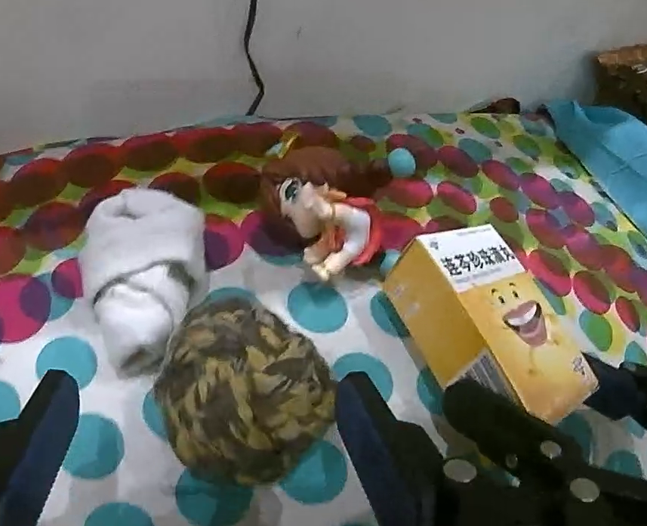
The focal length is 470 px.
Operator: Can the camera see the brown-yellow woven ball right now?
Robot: yes
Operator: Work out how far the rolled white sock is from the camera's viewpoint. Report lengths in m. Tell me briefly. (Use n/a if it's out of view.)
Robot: Approximately 0.141 metres.
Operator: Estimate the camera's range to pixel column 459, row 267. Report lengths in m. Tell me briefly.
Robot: Depth: 0.144 metres.
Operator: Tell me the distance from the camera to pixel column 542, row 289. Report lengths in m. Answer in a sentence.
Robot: I'd estimate 0.218 metres.
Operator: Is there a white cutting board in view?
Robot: no
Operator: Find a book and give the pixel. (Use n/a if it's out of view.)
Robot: n/a
